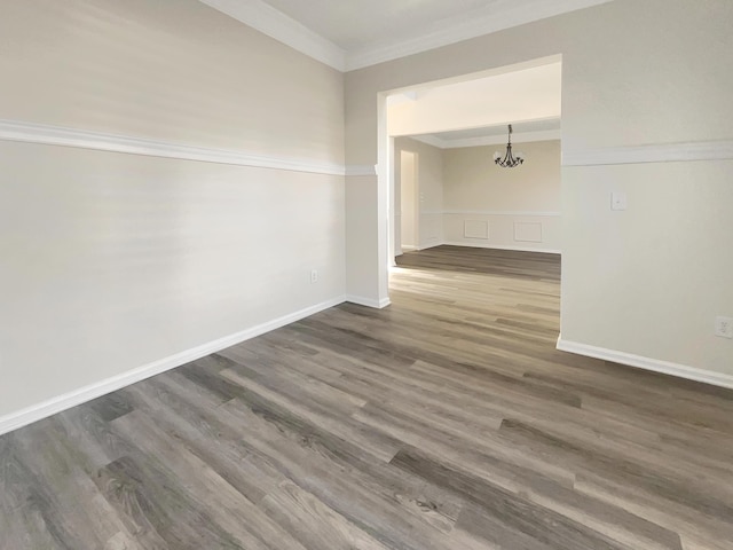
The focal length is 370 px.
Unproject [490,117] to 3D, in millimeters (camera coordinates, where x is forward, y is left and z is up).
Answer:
(5199, -1751, 2219)

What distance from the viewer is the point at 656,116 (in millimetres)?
2322

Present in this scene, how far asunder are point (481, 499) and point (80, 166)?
8.30ft

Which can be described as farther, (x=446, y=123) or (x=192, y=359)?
(x=446, y=123)

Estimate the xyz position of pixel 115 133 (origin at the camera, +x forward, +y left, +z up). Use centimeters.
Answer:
(213, 145, 82)

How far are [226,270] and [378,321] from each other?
4.73ft

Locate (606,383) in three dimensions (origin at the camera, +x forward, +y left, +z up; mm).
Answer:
(2289, -1488, -671)

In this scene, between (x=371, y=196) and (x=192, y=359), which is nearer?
(x=192, y=359)

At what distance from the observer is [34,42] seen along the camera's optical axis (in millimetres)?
1828

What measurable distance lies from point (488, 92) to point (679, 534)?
521 centimetres

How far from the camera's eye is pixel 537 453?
1646 mm

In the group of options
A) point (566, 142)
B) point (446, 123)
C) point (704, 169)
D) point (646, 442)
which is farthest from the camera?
point (446, 123)

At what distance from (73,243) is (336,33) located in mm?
2724

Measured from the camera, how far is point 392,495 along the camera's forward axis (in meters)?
1.41

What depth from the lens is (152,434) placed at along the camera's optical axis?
1788 millimetres

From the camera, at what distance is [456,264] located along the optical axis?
263 inches

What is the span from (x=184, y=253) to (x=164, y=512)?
1.67 meters

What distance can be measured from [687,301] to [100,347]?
142 inches

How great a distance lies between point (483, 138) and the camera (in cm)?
884

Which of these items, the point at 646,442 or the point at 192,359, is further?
the point at 192,359

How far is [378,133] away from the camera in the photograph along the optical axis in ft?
12.2

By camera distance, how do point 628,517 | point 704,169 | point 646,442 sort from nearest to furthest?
point 628,517, point 646,442, point 704,169

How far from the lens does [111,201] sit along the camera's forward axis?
2.14 m
